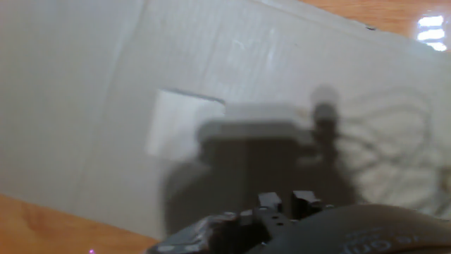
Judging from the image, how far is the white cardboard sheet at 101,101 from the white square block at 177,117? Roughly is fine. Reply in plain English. I'd say 78 millimetres.
